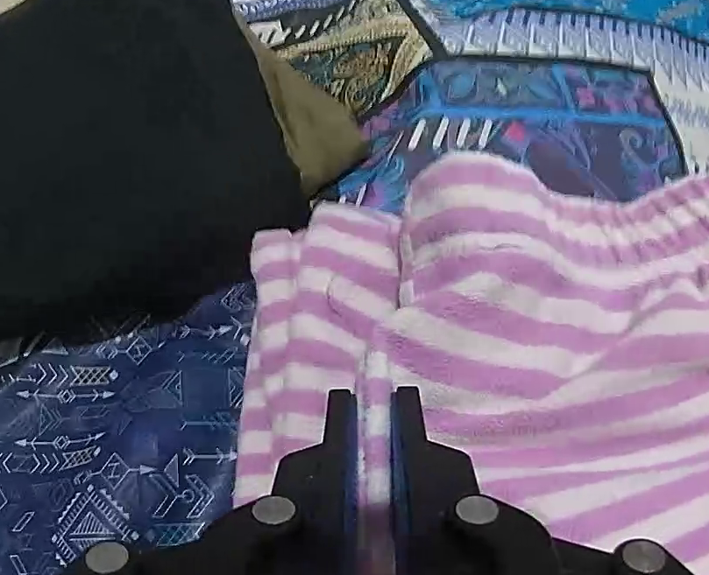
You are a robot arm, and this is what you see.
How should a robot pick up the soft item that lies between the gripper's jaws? It should gently pinch a raised fold of the fabric and lift slowly.
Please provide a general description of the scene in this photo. A black two-jawed gripper is positioned over a soft striped garment that lies on patterned fabric. A dark fabric item with an olive-brown portion lies nearby. The surrounding fabrics bear a variety of decorative designs, including arrows and geometric shapes.
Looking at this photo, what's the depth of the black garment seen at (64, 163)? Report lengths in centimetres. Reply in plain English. Relative to the camera, the black garment seen at (64, 163) sits at a depth of 18.9 cm.
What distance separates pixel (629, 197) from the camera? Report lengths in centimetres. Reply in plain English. From the lens, pixel (629, 197) is about 21.8 cm away.
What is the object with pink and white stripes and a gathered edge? A soft striped garment
